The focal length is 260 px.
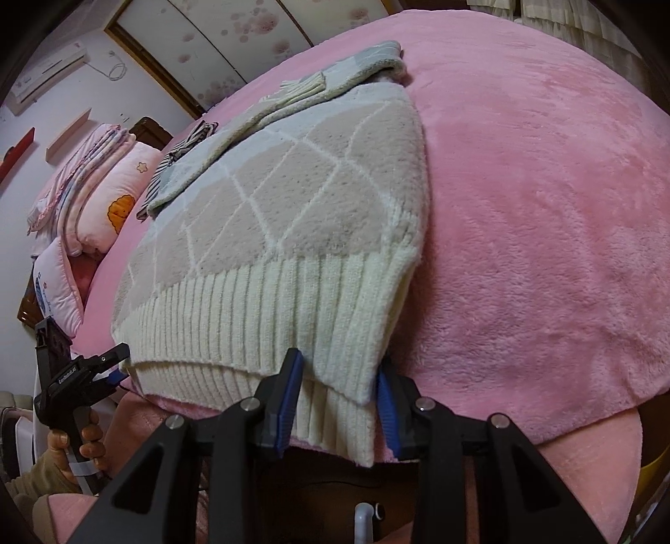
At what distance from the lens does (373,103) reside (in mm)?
166

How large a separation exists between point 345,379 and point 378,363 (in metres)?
0.017

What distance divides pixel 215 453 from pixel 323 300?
0.260 ft

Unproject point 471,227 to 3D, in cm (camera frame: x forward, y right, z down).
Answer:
(10.0, 5.9, -2.7)

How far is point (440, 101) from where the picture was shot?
0.488 ft

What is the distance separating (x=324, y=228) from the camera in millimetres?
131

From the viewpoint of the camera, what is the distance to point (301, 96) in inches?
10.46

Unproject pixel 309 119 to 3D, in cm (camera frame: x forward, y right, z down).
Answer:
(21.4, -2.8, -16.8)

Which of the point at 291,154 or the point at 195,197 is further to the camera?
the point at 195,197

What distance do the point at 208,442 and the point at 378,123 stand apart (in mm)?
190

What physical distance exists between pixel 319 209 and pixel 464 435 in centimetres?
12.8

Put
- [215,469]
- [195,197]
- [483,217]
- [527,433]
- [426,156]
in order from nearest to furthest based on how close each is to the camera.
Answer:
[215,469] < [527,433] < [483,217] < [426,156] < [195,197]

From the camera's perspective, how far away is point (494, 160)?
10.5 cm

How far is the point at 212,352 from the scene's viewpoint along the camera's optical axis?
14.3cm

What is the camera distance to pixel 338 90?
0.223 metres

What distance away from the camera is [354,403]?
0.105 meters

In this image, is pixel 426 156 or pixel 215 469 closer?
pixel 215 469
